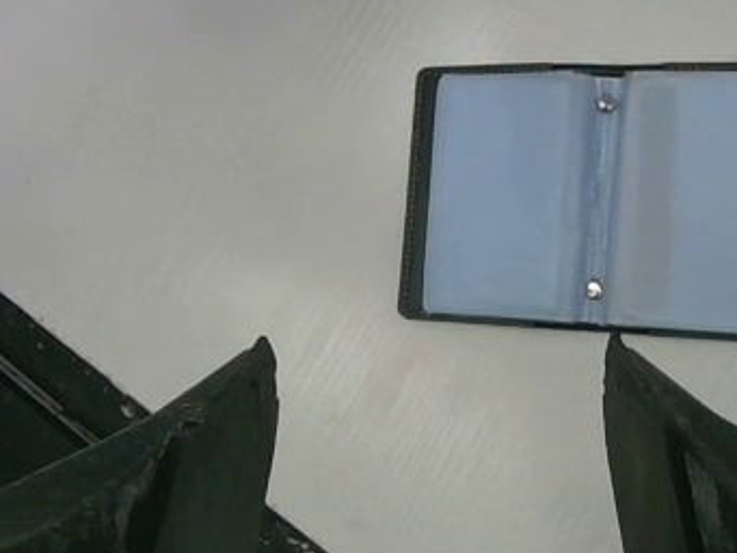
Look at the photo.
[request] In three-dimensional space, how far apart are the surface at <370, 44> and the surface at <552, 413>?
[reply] 17.4 cm
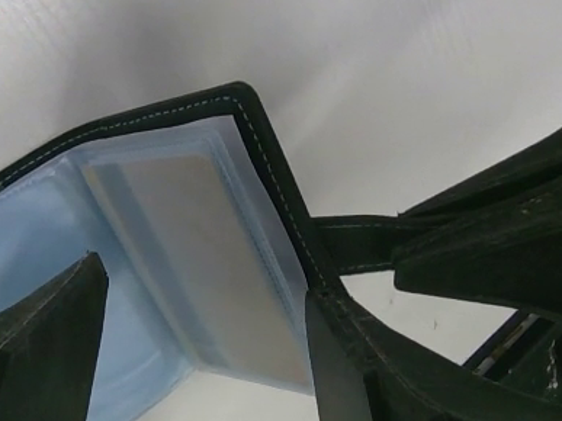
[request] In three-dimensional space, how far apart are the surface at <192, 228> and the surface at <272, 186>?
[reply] 3.1 cm
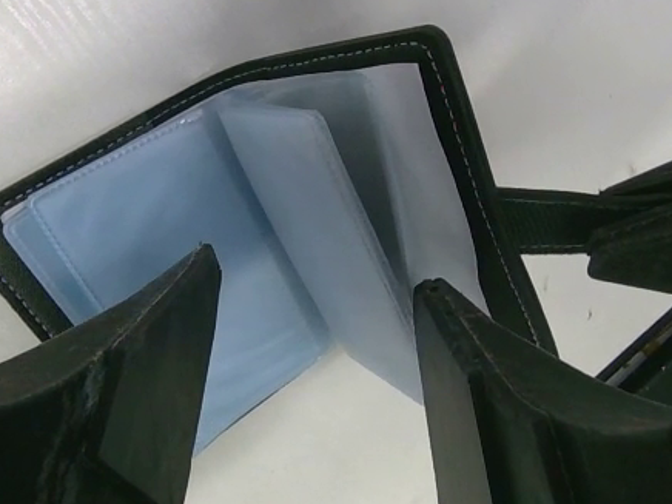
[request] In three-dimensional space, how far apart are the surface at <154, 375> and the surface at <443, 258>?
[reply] 7.7 cm
